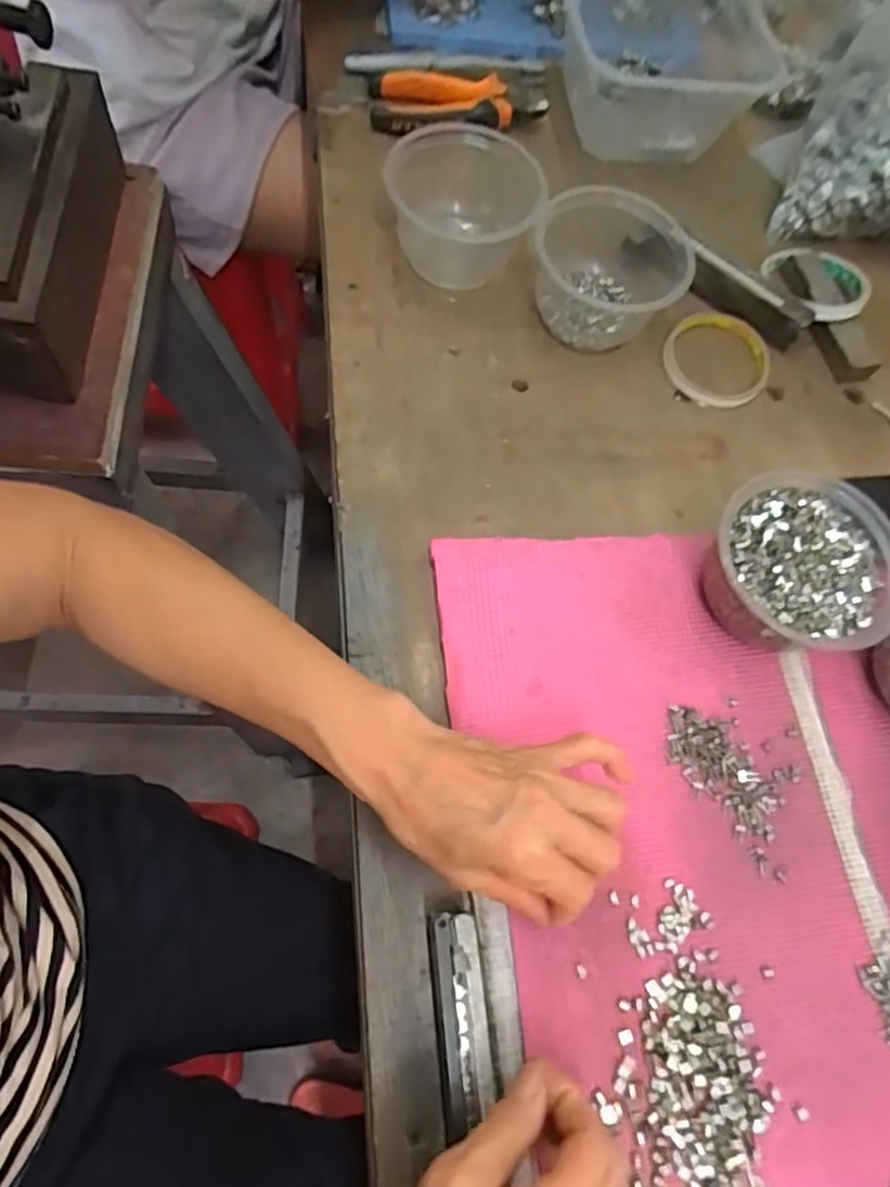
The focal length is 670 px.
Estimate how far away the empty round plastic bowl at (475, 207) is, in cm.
50.7
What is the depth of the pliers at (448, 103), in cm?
58.0
